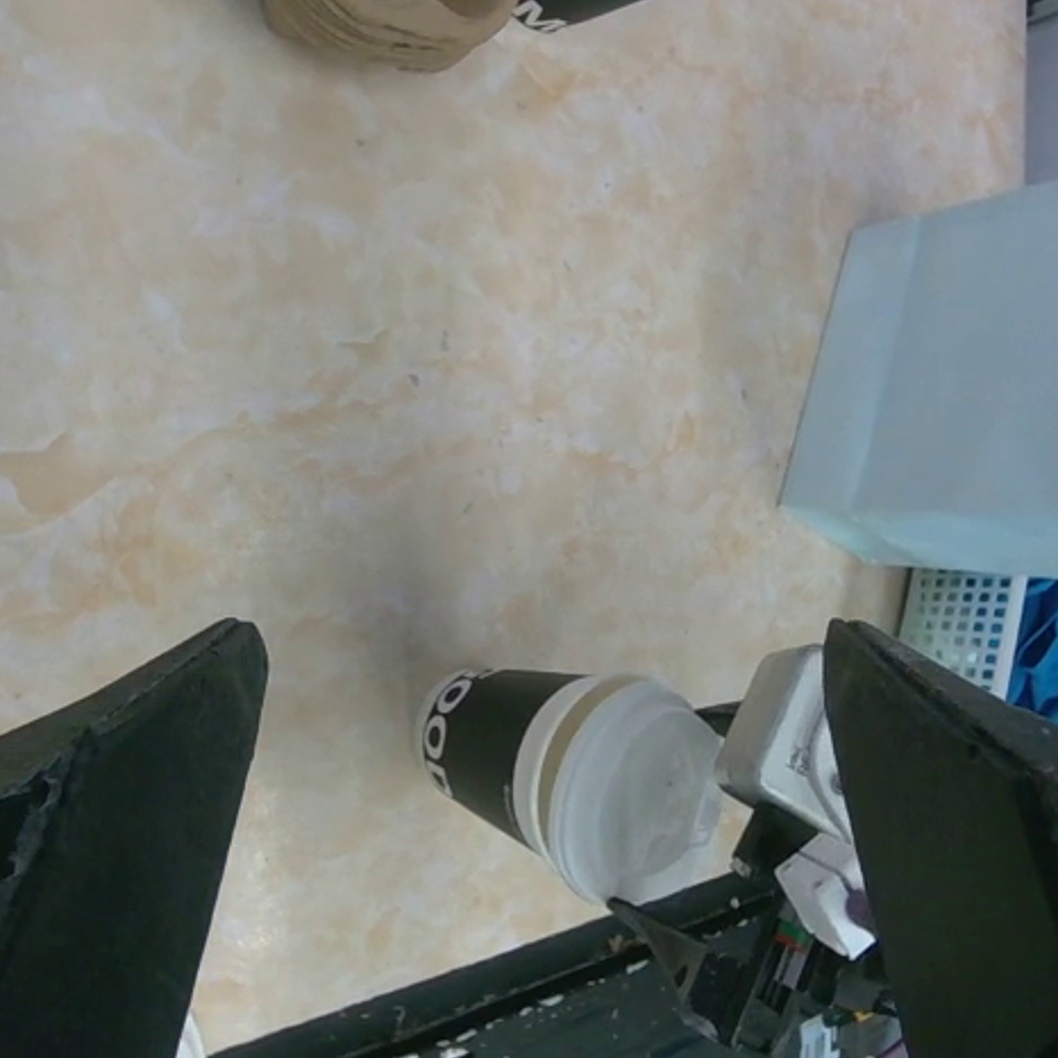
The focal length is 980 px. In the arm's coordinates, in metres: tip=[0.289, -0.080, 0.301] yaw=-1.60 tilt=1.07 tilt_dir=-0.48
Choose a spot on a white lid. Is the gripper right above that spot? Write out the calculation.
White lid: at (634, 791)
Spot straight below the gripper: (74, 591)
Error right in the image ≈ 0.172 m
Error up in the image ≈ -0.077 m
Image right, in the arm's axes = (cos(yaw), sin(yaw)) = (cos(-1.60), sin(-1.60)) = (-0.029, -1.000)
Image up, in the arm's axes = (-sin(yaw), cos(yaw)) = (1.000, -0.029)
Move = error right · image right + error up · image up = 0.172 · (-0.029, -1.000) + (-0.077) · (1.000, -0.029) = (-0.082, -0.170) m
Target = tip + move = (0.289, -0.080) + (-0.082, -0.170) = (0.207, -0.250) m
Distance to move = √((-0.082)² + (-0.170)²) = 0.189 m
Lined up (within 0.02 m)? 0.189 ≥ 0.02, so no
